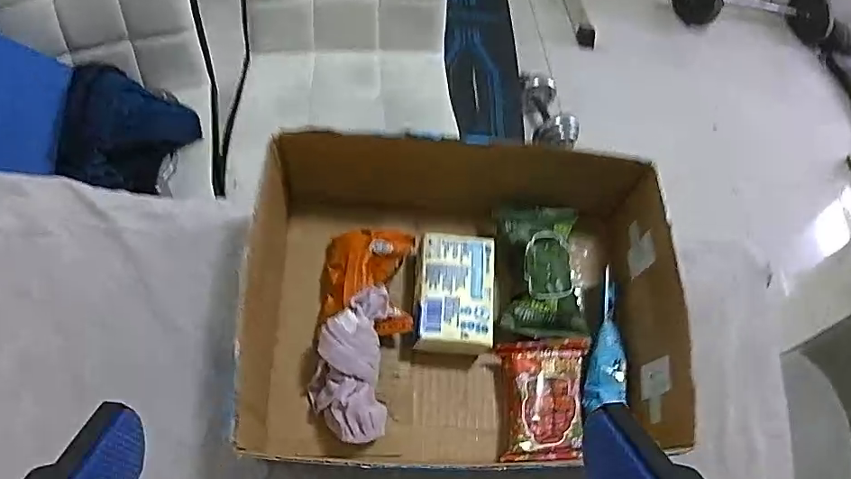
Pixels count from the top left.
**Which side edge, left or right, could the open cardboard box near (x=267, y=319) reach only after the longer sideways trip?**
Right.

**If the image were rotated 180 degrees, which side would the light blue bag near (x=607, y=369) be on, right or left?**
Left.

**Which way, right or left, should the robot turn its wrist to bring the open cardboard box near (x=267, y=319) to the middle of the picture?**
Left.

